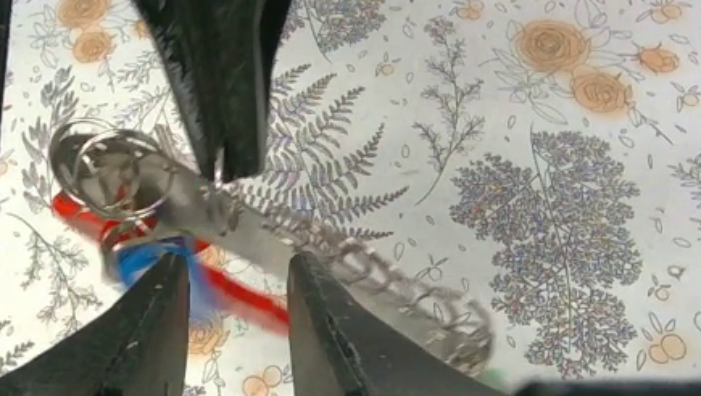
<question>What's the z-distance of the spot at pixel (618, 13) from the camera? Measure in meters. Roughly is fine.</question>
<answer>0.43</answer>
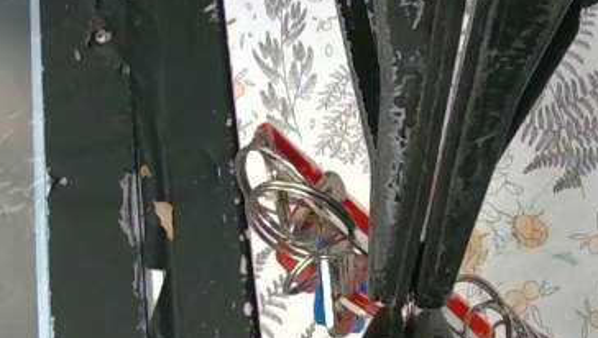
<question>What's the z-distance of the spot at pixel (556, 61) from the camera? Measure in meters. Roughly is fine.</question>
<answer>0.11</answer>
